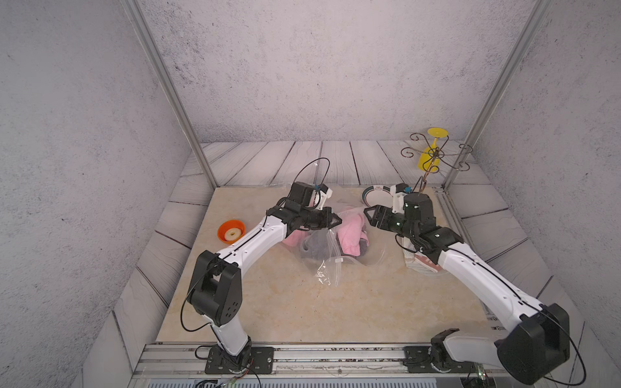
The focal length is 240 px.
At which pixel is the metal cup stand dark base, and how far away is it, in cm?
(436, 154), 90.3 cm
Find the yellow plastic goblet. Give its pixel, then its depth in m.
(430, 160), 0.899 m
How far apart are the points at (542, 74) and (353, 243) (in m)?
0.78
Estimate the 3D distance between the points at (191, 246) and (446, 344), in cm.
96.5
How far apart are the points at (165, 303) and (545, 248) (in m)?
1.26
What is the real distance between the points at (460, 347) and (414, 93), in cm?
83.4
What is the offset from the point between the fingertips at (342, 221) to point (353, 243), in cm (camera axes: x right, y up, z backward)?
4.3, -8.2, -4.5
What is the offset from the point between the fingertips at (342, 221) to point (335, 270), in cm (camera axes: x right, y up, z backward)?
-2.5, -15.9, 1.4
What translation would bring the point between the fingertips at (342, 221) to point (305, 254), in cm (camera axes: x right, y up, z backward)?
-12.8, -11.9, -4.2
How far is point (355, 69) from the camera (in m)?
0.86
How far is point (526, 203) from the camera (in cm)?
79.8
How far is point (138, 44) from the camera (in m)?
0.76
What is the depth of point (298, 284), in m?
0.91
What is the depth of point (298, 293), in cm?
89.2
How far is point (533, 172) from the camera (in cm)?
77.0
